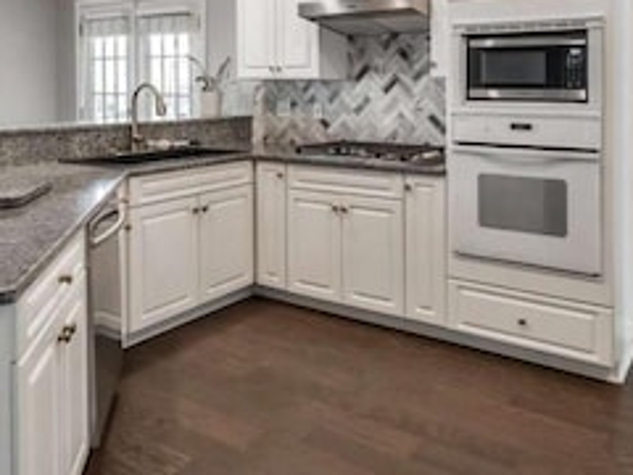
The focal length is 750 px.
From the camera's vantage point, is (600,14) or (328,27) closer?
(600,14)

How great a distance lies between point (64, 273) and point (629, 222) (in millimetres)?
2490

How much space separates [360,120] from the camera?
481 centimetres

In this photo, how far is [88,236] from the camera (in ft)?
8.12

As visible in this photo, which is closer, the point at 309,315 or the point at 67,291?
the point at 67,291

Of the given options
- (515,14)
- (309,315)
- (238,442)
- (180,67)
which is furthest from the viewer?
(180,67)

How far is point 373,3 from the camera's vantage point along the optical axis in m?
3.97

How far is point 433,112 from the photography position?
4.48 m

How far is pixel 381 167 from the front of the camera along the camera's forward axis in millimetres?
3930

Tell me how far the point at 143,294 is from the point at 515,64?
6.95 feet

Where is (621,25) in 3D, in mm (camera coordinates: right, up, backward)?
(1330, 925, -3191)

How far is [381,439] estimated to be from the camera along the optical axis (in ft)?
9.00

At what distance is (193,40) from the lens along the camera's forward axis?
5755 mm

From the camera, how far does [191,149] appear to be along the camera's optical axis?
4610mm

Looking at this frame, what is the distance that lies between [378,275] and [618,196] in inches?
51.4

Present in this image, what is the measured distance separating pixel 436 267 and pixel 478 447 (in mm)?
1260

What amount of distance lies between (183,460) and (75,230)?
93 cm

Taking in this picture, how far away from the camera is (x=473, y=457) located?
2586mm

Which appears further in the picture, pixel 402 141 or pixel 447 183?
pixel 402 141

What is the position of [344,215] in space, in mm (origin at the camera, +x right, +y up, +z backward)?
(161, 126, -4118)

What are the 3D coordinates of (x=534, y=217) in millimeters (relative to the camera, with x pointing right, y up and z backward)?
(1007, 93, -3400)

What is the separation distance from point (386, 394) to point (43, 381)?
168 cm

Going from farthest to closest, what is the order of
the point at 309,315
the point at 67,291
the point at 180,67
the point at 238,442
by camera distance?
the point at 180,67
the point at 309,315
the point at 238,442
the point at 67,291
